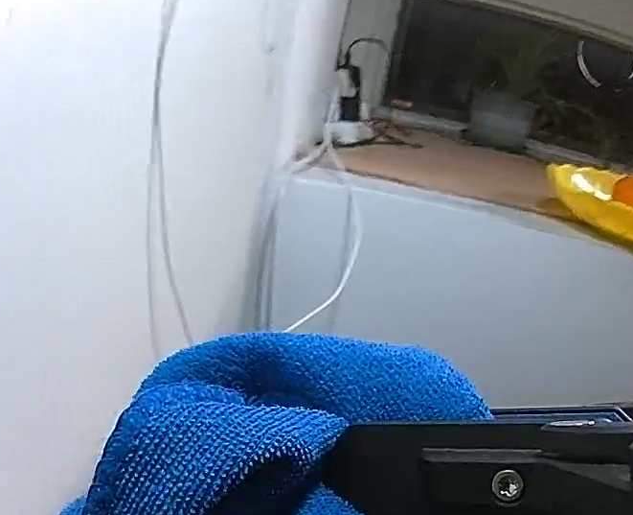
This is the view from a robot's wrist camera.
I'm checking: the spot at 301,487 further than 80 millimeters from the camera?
yep
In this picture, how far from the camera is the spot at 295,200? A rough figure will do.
642 millimeters
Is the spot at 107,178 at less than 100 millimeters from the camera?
nope
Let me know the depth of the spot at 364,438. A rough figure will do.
106 millimeters
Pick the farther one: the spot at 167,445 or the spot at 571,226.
the spot at 571,226
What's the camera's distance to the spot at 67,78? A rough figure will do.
234 millimeters
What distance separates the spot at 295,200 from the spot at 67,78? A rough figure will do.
418 millimeters
